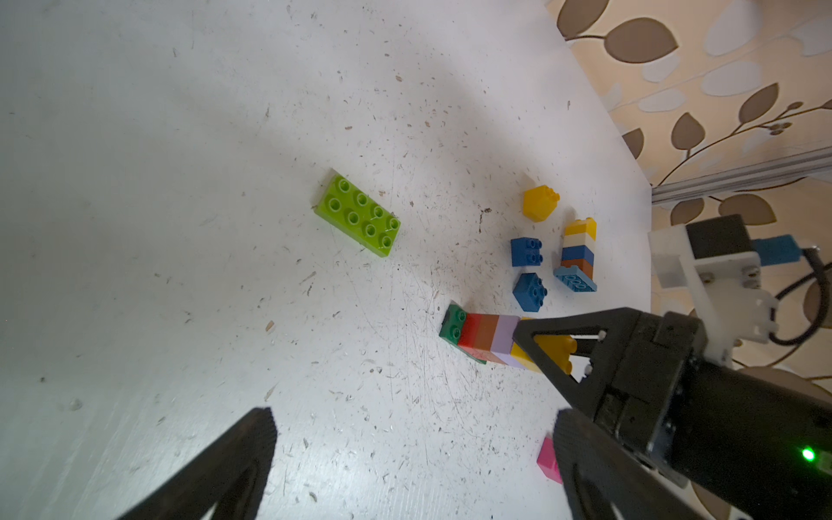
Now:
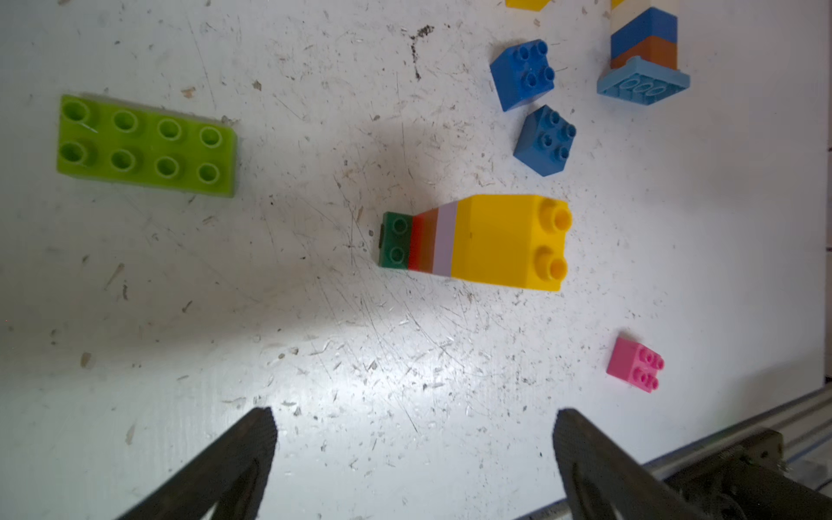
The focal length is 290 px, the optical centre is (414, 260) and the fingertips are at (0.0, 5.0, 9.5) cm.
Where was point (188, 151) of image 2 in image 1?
[382, 226]
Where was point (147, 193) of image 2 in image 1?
[344, 236]
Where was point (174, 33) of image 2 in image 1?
[385, 163]
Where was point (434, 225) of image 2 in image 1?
[489, 323]
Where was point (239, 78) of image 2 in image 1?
[405, 196]
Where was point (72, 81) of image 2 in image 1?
[335, 165]
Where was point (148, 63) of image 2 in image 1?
[370, 172]
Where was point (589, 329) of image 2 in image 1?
[531, 424]
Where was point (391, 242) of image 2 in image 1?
[455, 324]
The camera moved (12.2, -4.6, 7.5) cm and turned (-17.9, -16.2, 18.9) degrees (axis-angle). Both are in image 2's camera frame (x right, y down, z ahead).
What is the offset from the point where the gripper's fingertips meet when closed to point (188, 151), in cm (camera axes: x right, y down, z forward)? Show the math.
Match in image 1: (382, 226)
Lens distortion: small
Without the rotation = (382, 226) rotated by (17.9, 16.2, -18.9) degrees = (438, 128)
Disparity in x = 438 - 188 = 250 px
Pixels from centre = 438 - 414 = 24 px
Depth = (focal length * move right - pixels from centre * move ahead) / disparity = (290 * 12.2 - 24 * 7.5) / 250 = (3538 - 180) / 250 = 3358 / 250 = 13.4 cm
Right of the camera ≈ -10.5 cm
Down from the camera ≈ -4.7 cm
Offset = (right, down, depth) - fingertips = (-10.5, -4.7, 13.4) - (0.0, 5.0, 9.5) = (-10.5, -9.7, 3.9) cm
Would the fingertips close on that exact spot? no
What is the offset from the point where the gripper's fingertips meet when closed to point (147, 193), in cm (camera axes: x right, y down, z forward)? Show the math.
Match in image 1: (344, 236)
Lens distortion: small
Without the rotation = (344, 236) rotated by (17.9, 16.2, -18.9) degrees = (405, 155)
Disparity in x = 405 - 147 = 258 px
Pixels from centre = 405 - 414 = -9 px
Depth = (focal length * move right - pixels from centre * move ahead) / disparity = (290 * 12.2 - (-9) * 7.5) / 258 = (3538 - (-67.5)) / 258 = 3605.5 / 258 = 14.0 cm
Right of the camera = (x - centre x) * depth / focal length = (147 - 414) * 14.0 / 290 = -12.9 cm
Down from the camera = (y - centre y) * depth / focal length = (193 - 260) * 14.0 / 290 = -3.2 cm
Offset = (right, down, depth) - fingertips = (-12.9, -3.2, 14.0) - (0.0, 5.0, 9.5) = (-12.9, -8.2, 4.5) cm
Would the fingertips close on that exact spot? no
